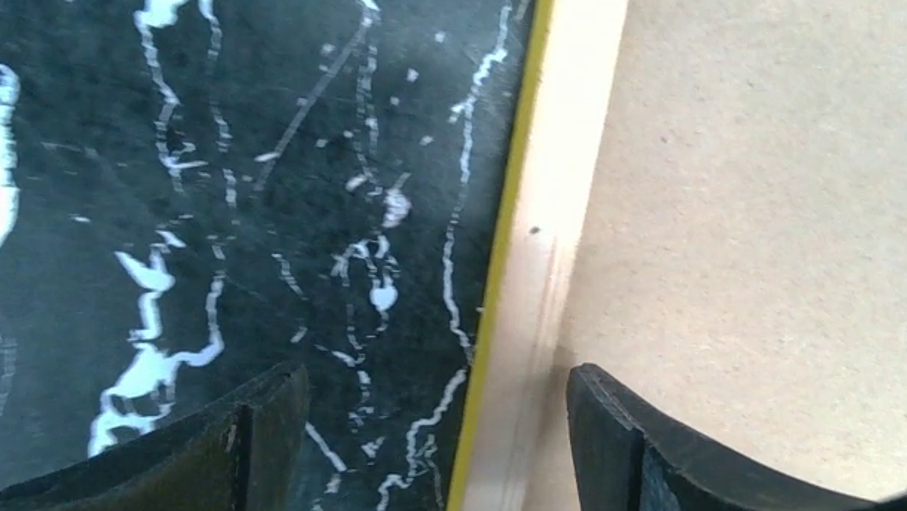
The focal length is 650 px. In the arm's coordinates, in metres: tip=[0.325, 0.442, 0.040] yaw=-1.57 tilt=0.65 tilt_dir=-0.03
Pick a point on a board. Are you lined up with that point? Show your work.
Board: pixel (175, 132)
Spot straight below the gripper: (434, 355)
Gap right in the image ≈ -0.058 m
Gap up in the image ≈ 0.056 m
Image right, in the arm's axes = (cos(yaw), sin(yaw)) = (cos(-1.57), sin(-1.57)) = (0.001, -1.000)
Image up, in the arm's axes = (-sin(yaw), cos(yaw)) = (1.000, 0.001)
Move = gap right × image right + gap up × image up = -0.058 × (0.001, -1.000) + 0.056 × (1.000, 0.001) = (0.056, 0.058) m
Goal = tip + move = (0.325, 0.442) + (0.056, 0.058) = (0.381, 0.500) m
Length of the move = √(0.056² + 0.058²) = 0.081 m
Lined up (within 0.02 m)? 0.081 ≥ 0.02, so no
